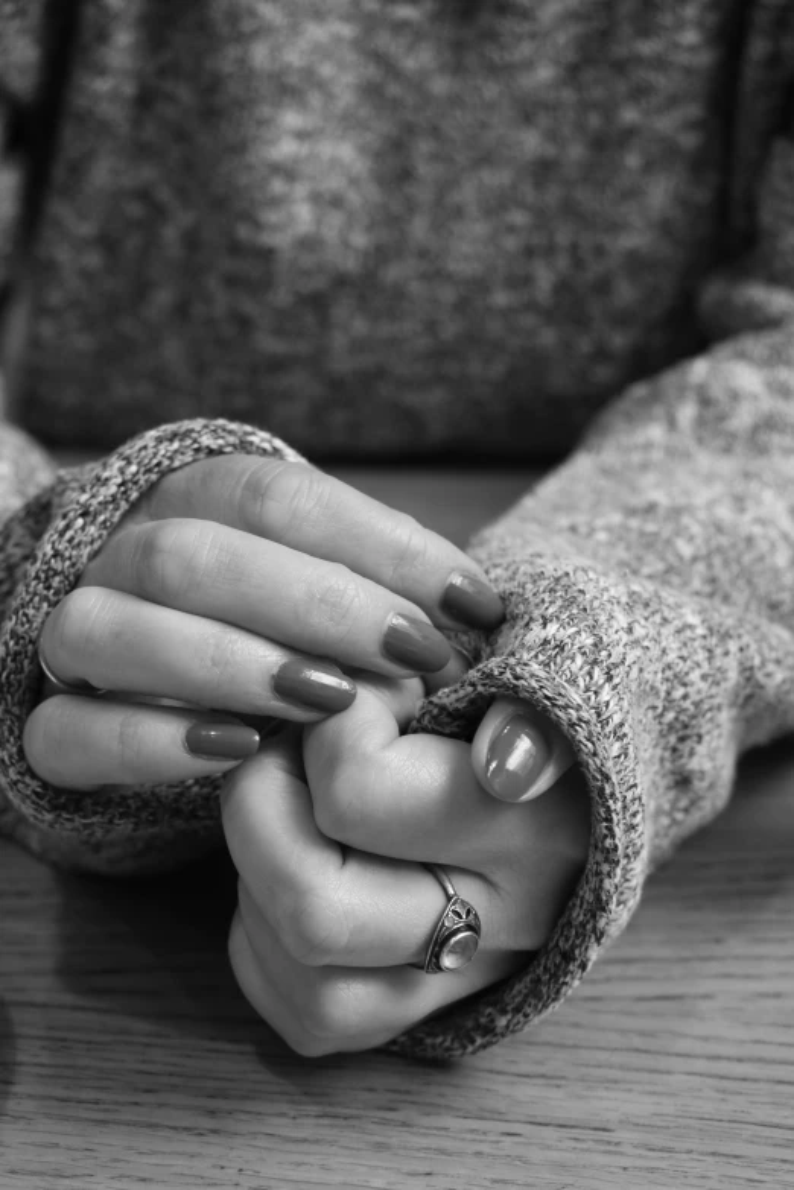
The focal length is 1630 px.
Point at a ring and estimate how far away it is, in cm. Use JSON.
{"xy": [452, 930], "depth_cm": 33.5}
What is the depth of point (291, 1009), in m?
0.346
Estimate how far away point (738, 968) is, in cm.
37.6
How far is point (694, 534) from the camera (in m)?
0.423
